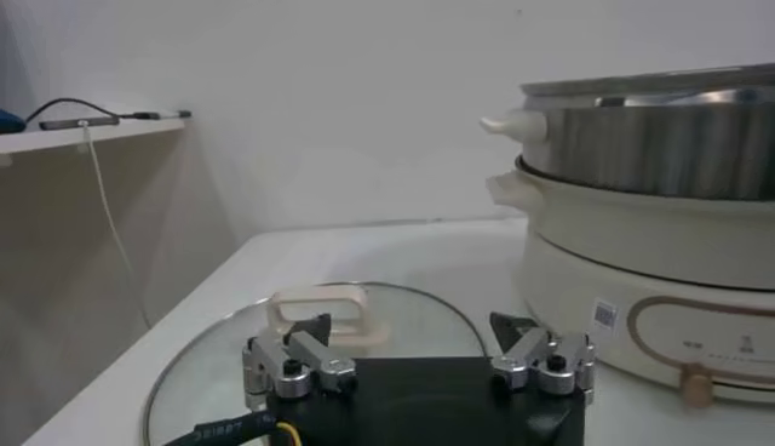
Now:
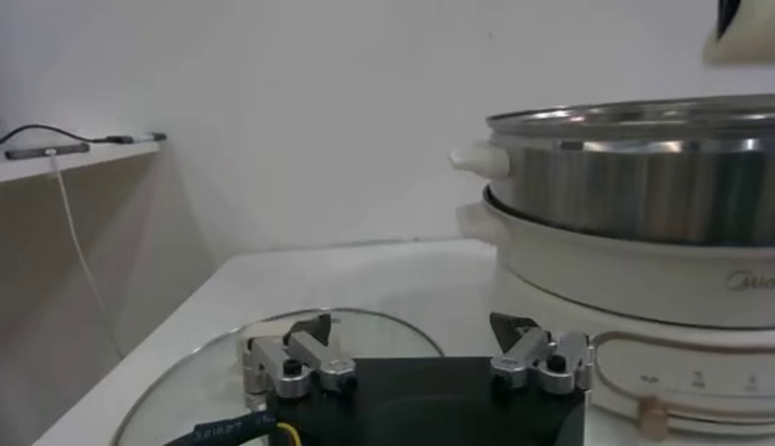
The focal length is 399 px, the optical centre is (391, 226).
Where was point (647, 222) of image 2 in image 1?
[695, 178]
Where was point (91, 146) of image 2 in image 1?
[120, 120]
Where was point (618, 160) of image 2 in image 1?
[662, 114]
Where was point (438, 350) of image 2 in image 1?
[469, 323]
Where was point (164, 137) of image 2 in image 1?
[188, 115]
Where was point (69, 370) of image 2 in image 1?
[98, 344]
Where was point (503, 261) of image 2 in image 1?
[535, 230]
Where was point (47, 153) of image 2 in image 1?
[80, 124]
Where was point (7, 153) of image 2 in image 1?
[42, 124]
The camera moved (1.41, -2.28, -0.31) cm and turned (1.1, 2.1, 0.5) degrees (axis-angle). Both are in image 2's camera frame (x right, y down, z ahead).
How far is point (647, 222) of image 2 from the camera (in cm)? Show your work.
Match in image 1: (695, 178)
Lens distortion: small
Corrected for the turn = (695, 178) rotated by (-1.1, -2.1, -0.5) degrees = (672, 184)
Shift in y = 184 - 222 = -38 px
Pixels from centre = 184 - 226 = -42 px
Depth = (focal length · move down - pixels from centre · move ahead) / shift = (399 · (-2.28) - (-42) · (-0.31)) / (-38) = (-909.72 - 13.02) / (-38) = -922.74 / (-38) = 24.3 cm
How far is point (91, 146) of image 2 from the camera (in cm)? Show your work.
Match in image 1: (120, 120)
Lens distortion: small
Corrected for the turn = (120, 120) rotated by (-1.1, -2.1, -0.5) degrees = (99, 128)
Shift in y = 128 - 146 = -18 px
Pixels from centre = 128 - 226 = -98 px
Depth = (focal length · move down - pixels from centre · move ahead) / shift = (399 · (-2.28) - (-98) · (-0.31)) / (-18) = (-909.72 - 30.38) / (-18) = -940.1 / (-18) = 52.2 cm
